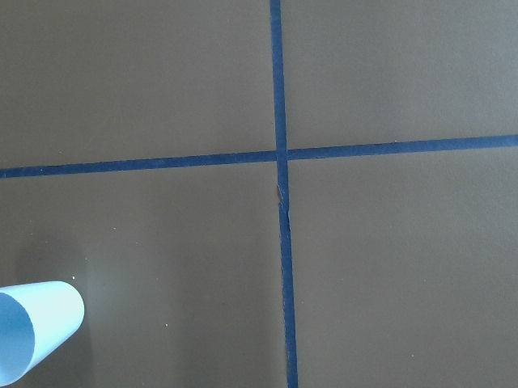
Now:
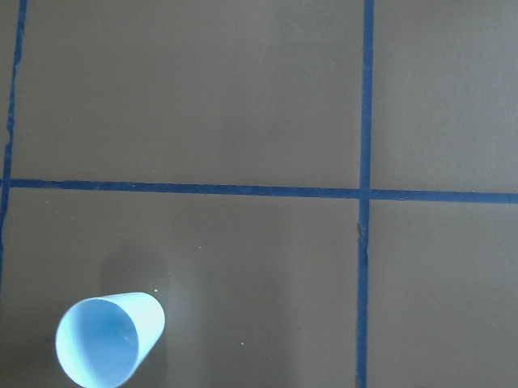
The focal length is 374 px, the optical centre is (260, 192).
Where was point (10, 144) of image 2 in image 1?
out of view
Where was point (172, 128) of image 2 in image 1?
[75, 104]
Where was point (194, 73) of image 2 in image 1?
[93, 42]
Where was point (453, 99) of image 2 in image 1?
[368, 43]
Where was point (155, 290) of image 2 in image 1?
[73, 277]
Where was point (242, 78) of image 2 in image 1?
[144, 43]
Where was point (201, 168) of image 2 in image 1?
[109, 144]
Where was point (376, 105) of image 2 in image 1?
[287, 58]
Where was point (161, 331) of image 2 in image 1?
[81, 319]
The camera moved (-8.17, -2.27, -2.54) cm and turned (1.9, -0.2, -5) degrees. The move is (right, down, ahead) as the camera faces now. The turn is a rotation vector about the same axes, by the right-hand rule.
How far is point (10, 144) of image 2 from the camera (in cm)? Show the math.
Same point in image 1: out of view, so can't triangulate
Estimated depth: about 42.9 cm
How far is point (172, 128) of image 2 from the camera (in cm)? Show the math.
Same point in image 1: (75, 104)
Lens distortion: small
Without the rotation = (75, 104) rotated by (-1.9, 0.2, 5) degrees = (86, 102)
Parallax in x = 86 - 172 = -86 px
Pixels from centre = 86 - 260 = -174 px
Depth = (focal length * move right - pixels from centre * move ahead) / parallax = (374 * (-8.17) - (-174) * (-2.54)) / (-86) = (-3055.58 - 441.96) / (-86) = -3497.54 / (-86) = 40.7 cm
